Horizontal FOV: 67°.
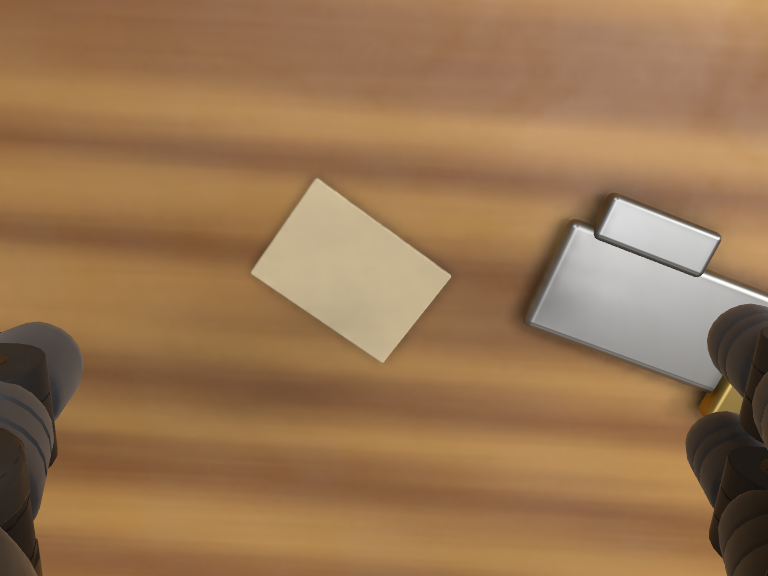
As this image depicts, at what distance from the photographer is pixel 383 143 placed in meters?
0.234

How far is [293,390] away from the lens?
0.867ft

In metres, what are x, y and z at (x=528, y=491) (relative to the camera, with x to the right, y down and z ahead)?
(0.069, 0.097, 0.278)

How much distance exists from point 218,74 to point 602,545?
0.911 ft

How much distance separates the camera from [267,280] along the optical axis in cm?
24.7

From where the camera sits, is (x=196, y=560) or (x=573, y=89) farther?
(x=196, y=560)

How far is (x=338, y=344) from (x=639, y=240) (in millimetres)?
133

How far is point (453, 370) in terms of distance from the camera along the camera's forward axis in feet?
0.856

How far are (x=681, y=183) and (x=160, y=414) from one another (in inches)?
9.76

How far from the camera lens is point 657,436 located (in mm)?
269

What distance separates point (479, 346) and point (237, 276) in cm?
11.0

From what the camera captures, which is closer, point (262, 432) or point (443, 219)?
point (443, 219)

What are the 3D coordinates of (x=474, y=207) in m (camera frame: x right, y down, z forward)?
(0.037, -0.033, 0.240)

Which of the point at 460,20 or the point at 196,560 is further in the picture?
the point at 196,560

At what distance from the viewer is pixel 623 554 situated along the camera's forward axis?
0.287 meters

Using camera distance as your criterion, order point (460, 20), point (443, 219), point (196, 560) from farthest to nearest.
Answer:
point (196, 560) > point (443, 219) > point (460, 20)

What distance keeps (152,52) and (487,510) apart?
0.249 meters

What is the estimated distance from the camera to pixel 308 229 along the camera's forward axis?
0.789 feet

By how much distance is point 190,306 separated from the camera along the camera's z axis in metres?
0.254

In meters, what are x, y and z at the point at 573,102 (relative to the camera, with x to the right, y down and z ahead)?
(0.074, -0.073, 0.229)

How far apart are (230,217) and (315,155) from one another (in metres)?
0.044

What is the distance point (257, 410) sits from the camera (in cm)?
26.7

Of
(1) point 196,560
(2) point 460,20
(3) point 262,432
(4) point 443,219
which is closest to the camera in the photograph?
(2) point 460,20
